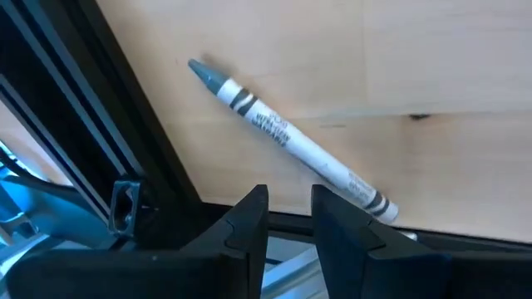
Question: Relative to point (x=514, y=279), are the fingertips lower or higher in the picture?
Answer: In the picture, the fingertips appear higher than point (x=514, y=279).

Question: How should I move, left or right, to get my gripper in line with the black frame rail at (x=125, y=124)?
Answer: Going by the photo, left.

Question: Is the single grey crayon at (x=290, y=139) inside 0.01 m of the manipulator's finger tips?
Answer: No.

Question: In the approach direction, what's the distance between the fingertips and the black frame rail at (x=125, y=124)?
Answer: Still 0.024 m.

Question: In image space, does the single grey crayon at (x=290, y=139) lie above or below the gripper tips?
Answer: In the image, the single grey crayon at (x=290, y=139) is above the gripper tips.

